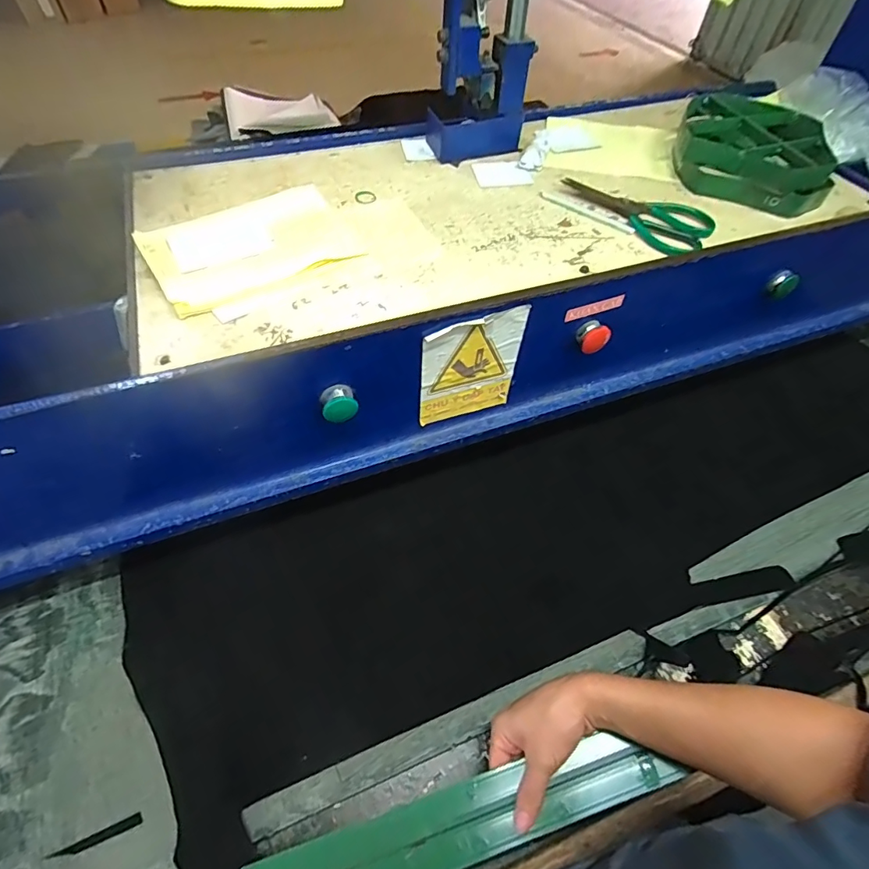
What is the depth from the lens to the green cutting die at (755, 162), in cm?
68.6
